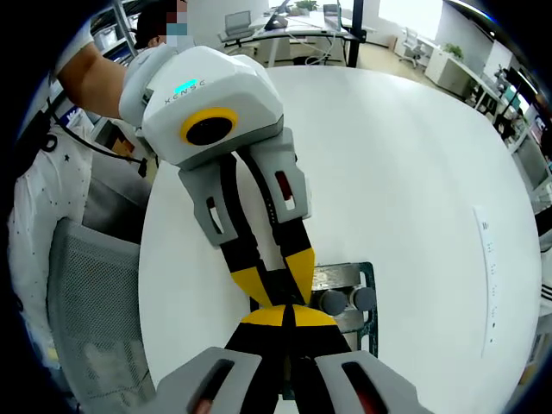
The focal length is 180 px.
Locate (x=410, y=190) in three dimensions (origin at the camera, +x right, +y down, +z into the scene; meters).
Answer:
(0.188, -0.040, 0.222)

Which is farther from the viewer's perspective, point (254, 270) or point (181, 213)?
point (181, 213)

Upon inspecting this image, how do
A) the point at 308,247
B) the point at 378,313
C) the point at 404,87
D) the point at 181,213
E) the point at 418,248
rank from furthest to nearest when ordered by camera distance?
1. the point at 404,87
2. the point at 181,213
3. the point at 418,248
4. the point at 378,313
5. the point at 308,247

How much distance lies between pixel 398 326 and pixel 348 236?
0.135 m

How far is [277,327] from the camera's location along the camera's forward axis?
0.083 m

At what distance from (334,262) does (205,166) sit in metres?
0.164

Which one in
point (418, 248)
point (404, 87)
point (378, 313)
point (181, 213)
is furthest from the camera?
point (404, 87)

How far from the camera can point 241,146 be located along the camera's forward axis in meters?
0.109

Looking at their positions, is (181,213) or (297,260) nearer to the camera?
(297,260)

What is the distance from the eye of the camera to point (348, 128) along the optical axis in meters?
0.272

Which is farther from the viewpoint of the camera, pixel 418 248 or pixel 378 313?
pixel 418 248

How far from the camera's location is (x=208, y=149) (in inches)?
3.59

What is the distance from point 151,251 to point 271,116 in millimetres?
255

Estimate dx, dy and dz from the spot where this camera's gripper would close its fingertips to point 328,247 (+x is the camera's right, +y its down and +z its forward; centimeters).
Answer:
(4.7, -2.7, 7.9)

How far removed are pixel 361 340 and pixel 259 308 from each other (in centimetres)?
12.4

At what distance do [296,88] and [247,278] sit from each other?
391mm

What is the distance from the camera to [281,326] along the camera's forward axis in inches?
3.28

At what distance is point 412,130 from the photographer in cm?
26.9

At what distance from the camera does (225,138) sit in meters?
0.086

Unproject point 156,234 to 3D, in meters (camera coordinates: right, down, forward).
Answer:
(-0.191, 0.026, 0.225)

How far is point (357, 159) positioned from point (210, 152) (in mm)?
219

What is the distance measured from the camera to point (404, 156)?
0.245 m

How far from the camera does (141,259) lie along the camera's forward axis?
0.213 meters

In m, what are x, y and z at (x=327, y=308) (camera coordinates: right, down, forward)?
(0.033, 0.070, 0.124)

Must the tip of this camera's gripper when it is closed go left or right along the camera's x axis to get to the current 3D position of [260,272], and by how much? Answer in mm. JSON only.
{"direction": "left", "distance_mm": 21}

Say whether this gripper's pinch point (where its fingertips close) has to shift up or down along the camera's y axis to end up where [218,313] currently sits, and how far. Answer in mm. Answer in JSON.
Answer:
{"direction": "down", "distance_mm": 52}

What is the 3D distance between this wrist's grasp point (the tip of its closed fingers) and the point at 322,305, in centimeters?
2.6
